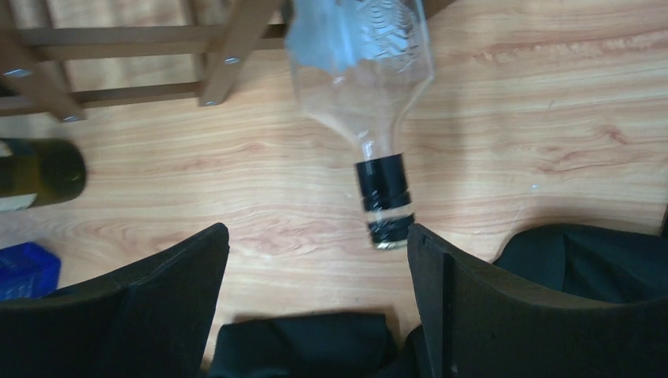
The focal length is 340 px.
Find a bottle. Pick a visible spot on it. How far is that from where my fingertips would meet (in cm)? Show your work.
Where the fingertips would meet: pixel (317, 231), depth ≈ 14.9 cm
Bottle: pixel (42, 168), depth ≈ 33.6 cm
Forward = object depth − fingertip depth = 33.6 − 14.9 = 18.7 cm
Right of the fingertips ≈ -28.3 cm
Down from the fingertips ≈ -3.8 cm
Total distance = √(forward² + right² + down²) = √(18.7² + (-28.3)² + (-3.8)²) = 34.1 cm
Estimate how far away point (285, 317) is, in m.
0.32
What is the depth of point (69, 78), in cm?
36.8
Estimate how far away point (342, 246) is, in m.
0.30
